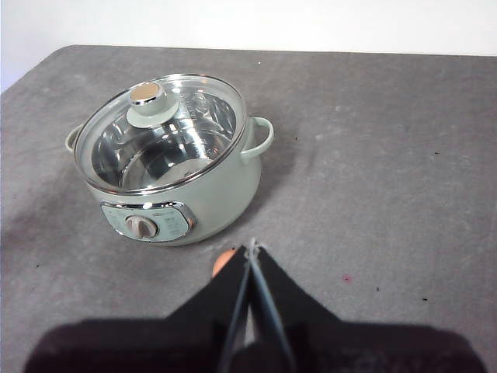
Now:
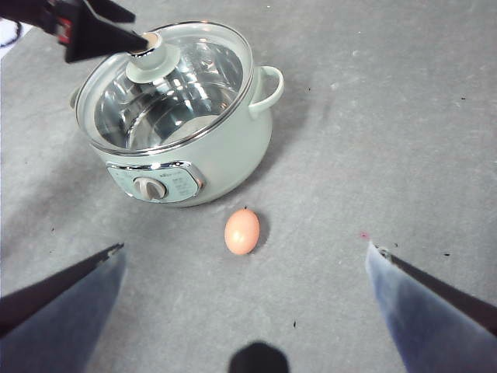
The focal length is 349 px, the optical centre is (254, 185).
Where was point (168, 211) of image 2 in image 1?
[156, 250]
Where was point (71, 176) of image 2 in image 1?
[60, 213]
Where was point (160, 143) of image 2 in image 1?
[154, 184]
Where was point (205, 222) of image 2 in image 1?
[193, 262]
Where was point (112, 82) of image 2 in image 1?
[111, 124]
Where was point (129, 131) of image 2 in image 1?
[123, 171]
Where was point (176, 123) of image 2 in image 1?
[169, 164]
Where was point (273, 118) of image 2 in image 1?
[262, 164]
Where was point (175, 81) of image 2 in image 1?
[170, 126]
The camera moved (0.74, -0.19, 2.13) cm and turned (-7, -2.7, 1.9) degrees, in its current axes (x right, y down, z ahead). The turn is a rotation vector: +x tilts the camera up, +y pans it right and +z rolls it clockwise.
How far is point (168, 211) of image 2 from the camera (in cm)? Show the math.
In image 1: (156, 250)
Lens distortion: small
Corrected for the turn = (156, 250) rotated by (7, 2.7, -1.9) degrees = (176, 209)
Shift in x = 176 - 168 = 8 px, too small to triangulate
Estimated depth: about 50.0 cm
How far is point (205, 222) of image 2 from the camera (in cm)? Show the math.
In image 1: (193, 262)
Lens distortion: small
Corrected for the turn = (193, 262) rotated by (7, 2.7, -1.9) degrees = (213, 220)
Shift in x = 213 - 205 = 8 px, too small to triangulate
Estimated depth: about 47.6 cm
